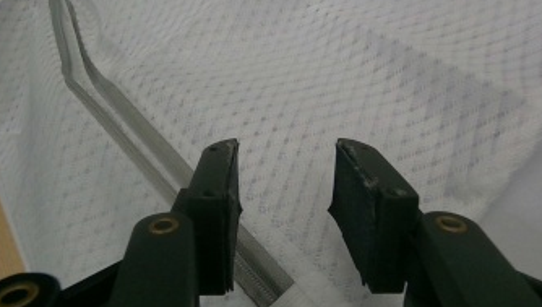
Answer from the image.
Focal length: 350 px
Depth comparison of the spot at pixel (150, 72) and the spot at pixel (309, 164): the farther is the spot at pixel (150, 72).
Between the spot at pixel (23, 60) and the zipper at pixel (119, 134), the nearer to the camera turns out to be the zipper at pixel (119, 134).
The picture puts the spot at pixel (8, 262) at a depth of 18.2 centimetres.
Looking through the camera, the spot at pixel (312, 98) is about 16.3 centimetres away.
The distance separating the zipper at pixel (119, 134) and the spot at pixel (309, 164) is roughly 10.2 centimetres.
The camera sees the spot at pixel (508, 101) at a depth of 13.4 centimetres.
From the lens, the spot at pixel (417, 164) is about 13.6 centimetres away.
